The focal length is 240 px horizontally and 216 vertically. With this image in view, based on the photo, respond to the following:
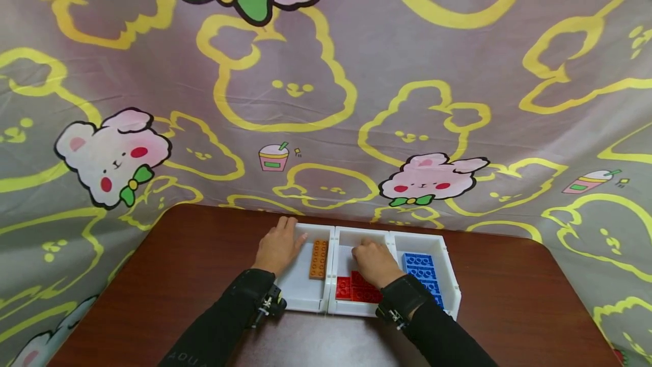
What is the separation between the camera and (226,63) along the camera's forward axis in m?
0.31

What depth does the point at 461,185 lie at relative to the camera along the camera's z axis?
51.9 centimetres

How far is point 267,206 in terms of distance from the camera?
0.63 metres

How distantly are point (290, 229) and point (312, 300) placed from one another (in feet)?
0.51

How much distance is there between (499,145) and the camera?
417 millimetres

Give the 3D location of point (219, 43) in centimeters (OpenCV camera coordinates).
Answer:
(-13.5, -18.7, 29.4)

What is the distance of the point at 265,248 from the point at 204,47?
0.37 m

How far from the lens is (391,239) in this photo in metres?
0.53

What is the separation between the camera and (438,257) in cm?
52.1

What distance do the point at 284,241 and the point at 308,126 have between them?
0.817ft

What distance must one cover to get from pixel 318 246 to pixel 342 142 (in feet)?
0.93

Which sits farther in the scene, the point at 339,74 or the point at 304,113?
the point at 304,113

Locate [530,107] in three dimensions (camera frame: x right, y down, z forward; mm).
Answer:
(293, -124, 356)

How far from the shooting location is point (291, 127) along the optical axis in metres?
0.40

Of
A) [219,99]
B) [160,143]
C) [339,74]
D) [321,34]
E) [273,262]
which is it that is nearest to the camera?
[321,34]

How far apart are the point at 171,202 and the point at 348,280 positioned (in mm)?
499

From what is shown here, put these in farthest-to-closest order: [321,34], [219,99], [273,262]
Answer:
[273,262] > [219,99] > [321,34]

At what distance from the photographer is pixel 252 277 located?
39.1cm

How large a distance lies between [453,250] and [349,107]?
19.32 inches

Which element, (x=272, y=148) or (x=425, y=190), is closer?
(x=272, y=148)

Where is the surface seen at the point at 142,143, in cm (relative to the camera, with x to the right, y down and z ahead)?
(-36.4, -8.6, 46.9)

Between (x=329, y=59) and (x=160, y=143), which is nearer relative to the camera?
(x=329, y=59)

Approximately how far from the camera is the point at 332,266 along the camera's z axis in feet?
1.56
